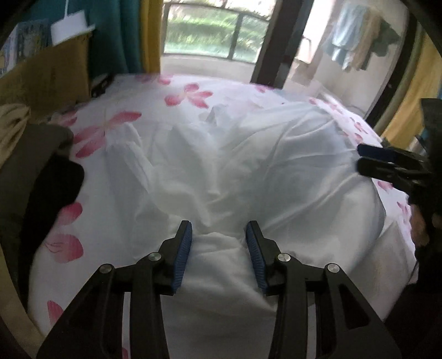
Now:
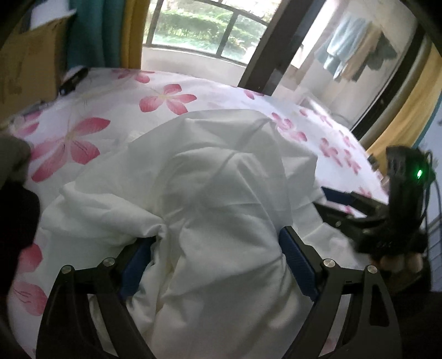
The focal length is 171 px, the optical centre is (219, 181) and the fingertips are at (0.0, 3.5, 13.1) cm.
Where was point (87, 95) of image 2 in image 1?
[117, 96]
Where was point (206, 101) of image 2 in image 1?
[222, 96]
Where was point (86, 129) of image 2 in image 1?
[121, 120]
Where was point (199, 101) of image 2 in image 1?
[215, 96]
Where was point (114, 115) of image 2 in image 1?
[144, 109]
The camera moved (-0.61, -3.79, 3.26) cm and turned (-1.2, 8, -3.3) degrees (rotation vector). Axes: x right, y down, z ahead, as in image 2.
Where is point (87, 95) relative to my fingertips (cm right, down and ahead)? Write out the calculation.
In image 1: (117, 96)
Lens distortion: too large to triangulate
Depth by eye ≈ 17.3 cm
Right of the camera ≈ -19.7 cm
Down from the camera ≈ -12.9 cm
From the fingertips = (right, down, depth) − fingertips = (-19.7, -12.9, 17.3) − (0.0, 3.5, 13.1) = (-19.7, -16.4, 4.2) cm
Between the fingers? no
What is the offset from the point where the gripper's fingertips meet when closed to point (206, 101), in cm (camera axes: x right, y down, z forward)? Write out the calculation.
In image 1: (222, 96)
Lens distortion: too large to triangulate
Depth by eye ≈ 26.9 cm
Right of the camera ≈ -2.2 cm
Down from the camera ≈ -13.7 cm
From the fingertips = (right, down, depth) − fingertips = (-2.2, -13.7, 26.9) − (0.0, 3.5, 13.1) = (-2.2, -17.2, 13.8) cm
Between the fingers? no
